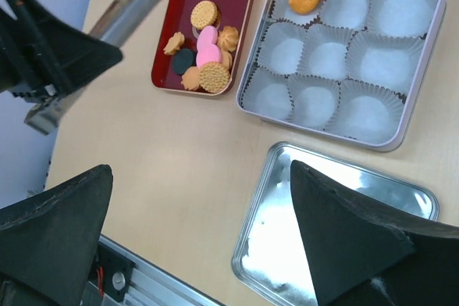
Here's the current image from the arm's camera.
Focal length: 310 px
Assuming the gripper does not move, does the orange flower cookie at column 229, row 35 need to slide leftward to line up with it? yes
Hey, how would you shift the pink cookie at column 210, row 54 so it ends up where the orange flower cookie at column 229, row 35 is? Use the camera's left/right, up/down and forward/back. 2.8 cm to the right, 2.9 cm up and 0.5 cm forward
